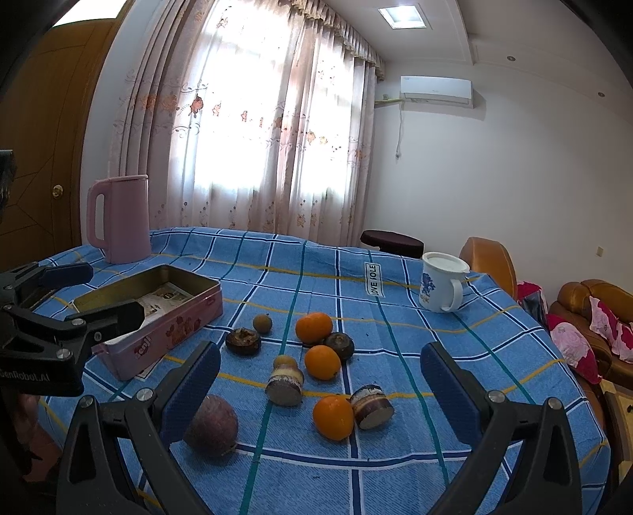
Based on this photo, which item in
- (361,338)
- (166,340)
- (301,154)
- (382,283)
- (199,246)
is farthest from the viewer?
(301,154)

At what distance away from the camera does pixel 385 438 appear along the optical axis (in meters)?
0.172

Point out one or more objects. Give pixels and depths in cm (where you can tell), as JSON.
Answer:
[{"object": "small tan fruit", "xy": [262, 323], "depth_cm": 30.7}, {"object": "open pink tin box", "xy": [158, 313]}, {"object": "large purple fruit", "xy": [213, 426], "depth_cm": 13.2}]

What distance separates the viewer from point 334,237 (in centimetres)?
231.7

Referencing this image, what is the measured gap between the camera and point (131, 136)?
0.720 meters

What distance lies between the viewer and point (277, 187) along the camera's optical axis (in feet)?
5.083

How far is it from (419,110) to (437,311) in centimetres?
259.7

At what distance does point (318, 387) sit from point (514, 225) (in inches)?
99.68

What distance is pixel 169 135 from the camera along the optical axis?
0.882 metres

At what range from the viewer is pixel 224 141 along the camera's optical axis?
3.827 ft

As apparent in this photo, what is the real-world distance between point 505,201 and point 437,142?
92.5 centimetres

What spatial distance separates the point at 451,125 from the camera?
6.244ft

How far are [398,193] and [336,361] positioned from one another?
8.284 ft

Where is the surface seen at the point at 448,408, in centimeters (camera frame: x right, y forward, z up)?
(5.0, 7.4, -5.3)

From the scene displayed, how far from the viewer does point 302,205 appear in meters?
1.861

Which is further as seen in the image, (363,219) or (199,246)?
(363,219)

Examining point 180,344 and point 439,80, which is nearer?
point 180,344

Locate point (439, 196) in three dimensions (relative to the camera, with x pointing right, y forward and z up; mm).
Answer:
(1235, 2186, 783)
